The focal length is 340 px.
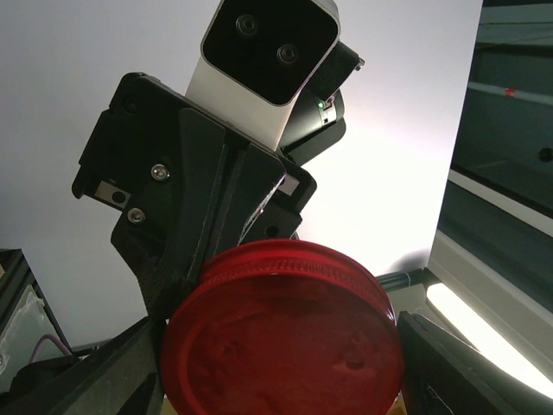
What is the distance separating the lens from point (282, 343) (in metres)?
0.08

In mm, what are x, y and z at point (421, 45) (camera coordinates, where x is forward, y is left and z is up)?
(656, -276, 323)

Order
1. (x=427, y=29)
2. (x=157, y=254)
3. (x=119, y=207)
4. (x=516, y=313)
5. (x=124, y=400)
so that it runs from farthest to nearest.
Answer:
1. (x=516, y=313)
2. (x=427, y=29)
3. (x=119, y=207)
4. (x=157, y=254)
5. (x=124, y=400)

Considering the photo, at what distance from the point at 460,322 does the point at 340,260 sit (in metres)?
0.80

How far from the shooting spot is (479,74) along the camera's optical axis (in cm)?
243.3

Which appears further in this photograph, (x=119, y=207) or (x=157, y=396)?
(x=119, y=207)

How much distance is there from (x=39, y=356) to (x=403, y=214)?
826mm

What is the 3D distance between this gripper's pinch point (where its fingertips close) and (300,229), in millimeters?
679

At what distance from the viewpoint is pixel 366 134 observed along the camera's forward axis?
2.330 feet

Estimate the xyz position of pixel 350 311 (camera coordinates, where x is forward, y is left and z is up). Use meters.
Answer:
(0.078, -0.016, -0.023)

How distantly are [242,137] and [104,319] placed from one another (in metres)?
0.76

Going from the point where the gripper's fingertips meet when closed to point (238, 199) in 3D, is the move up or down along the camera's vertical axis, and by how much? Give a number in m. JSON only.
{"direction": "up", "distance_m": 0.039}

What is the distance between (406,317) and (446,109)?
2.549 feet

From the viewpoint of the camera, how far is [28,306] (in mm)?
609

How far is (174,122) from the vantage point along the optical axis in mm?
140

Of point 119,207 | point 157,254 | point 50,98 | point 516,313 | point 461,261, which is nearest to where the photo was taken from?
point 157,254

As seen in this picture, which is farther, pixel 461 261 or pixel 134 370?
pixel 461 261

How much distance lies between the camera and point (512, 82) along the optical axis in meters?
2.20

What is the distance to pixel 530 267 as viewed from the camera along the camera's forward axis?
1837mm

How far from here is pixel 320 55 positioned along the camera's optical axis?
0.431 feet

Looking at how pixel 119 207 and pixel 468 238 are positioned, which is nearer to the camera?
pixel 119 207

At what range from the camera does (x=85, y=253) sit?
0.66 m

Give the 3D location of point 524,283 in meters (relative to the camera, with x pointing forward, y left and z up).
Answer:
(1.778, -1.302, -0.386)

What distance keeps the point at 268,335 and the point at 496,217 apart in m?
2.50

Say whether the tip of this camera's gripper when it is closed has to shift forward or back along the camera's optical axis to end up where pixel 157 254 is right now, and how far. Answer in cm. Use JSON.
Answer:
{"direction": "forward", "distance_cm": 2.3}

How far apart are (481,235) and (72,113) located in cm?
226.7

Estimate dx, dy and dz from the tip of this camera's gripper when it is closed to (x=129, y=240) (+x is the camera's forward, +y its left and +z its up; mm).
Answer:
(35, 59, 23)
